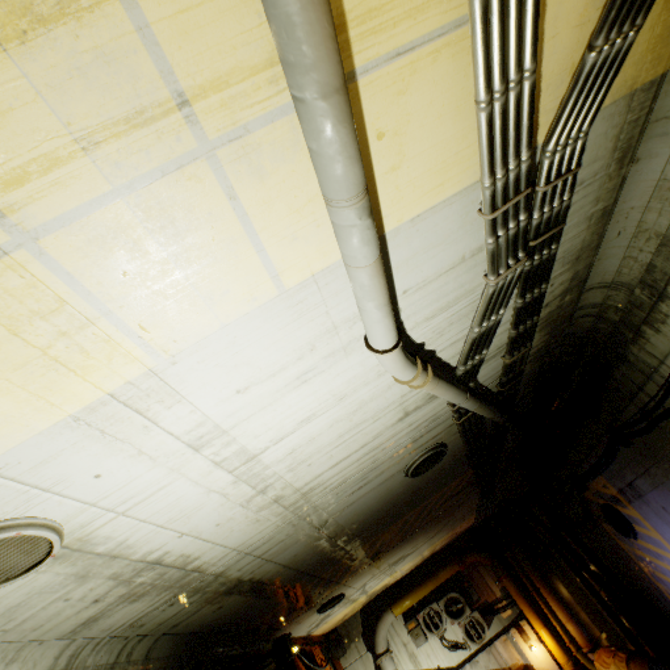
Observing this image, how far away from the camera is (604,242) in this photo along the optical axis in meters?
4.70

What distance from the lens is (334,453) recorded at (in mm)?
4963

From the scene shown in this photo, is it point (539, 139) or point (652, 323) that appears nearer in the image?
point (539, 139)

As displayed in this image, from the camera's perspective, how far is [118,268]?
2173mm

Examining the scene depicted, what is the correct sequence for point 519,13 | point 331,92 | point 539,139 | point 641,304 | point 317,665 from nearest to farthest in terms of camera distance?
point 331,92, point 519,13, point 539,139, point 641,304, point 317,665

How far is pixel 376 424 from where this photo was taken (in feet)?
16.4

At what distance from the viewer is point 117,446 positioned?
3.05m

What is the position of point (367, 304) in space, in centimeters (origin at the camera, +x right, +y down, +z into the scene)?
(23, -22, 293)

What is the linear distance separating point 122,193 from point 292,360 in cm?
176

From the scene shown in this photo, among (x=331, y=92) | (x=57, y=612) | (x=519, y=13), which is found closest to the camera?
(x=331, y=92)

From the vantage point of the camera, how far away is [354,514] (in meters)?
6.98

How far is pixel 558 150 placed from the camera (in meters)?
3.04

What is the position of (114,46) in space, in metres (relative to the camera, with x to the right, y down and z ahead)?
(-0.80, -1.06, 1.59)

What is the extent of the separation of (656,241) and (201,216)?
16.0 ft

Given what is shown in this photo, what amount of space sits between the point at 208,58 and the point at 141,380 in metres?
1.87

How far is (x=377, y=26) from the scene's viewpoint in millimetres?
1959

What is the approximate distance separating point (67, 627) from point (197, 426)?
3146mm

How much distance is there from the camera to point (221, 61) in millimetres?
1769

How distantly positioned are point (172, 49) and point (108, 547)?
399 cm

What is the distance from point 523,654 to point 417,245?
15.6 m

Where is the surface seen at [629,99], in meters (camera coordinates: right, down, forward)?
(2.35, -1.88, 3.20)

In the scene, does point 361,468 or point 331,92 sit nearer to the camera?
point 331,92

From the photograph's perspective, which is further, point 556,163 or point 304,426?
point 304,426
